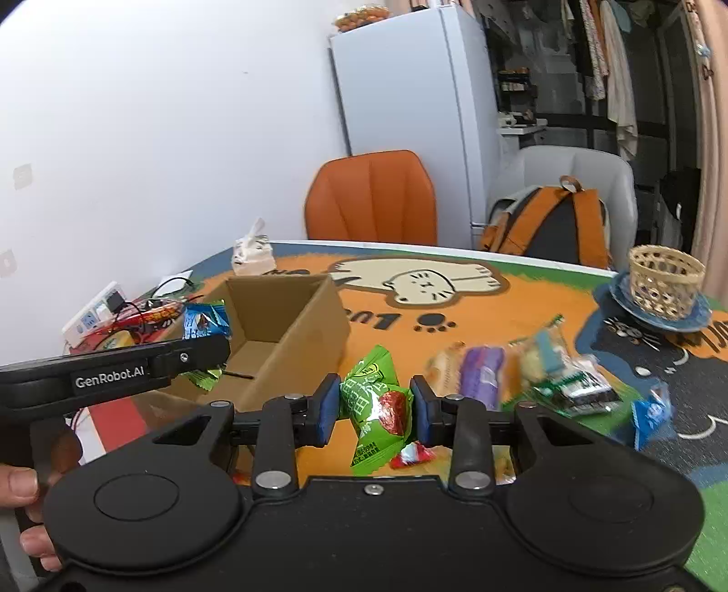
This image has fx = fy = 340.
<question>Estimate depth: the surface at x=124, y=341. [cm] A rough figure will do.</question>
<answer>42 cm</answer>
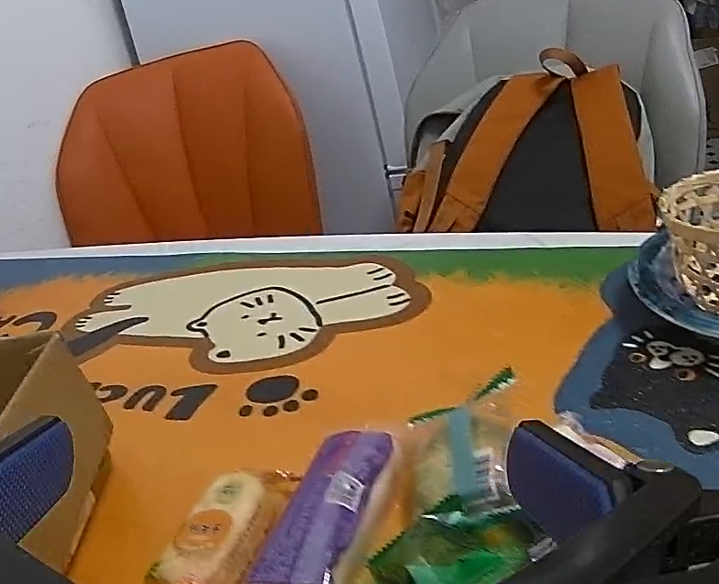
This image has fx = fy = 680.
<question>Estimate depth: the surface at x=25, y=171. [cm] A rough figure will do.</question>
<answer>109 cm</answer>
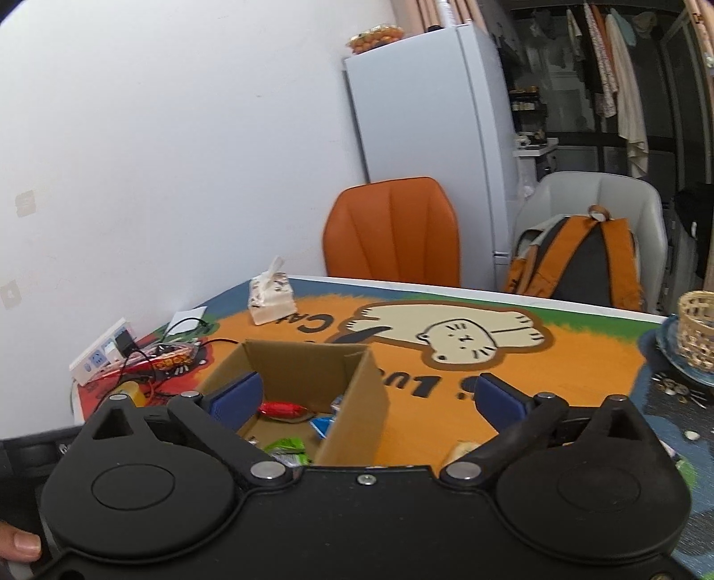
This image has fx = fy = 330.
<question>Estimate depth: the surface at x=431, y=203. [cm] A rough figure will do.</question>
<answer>108 cm</answer>
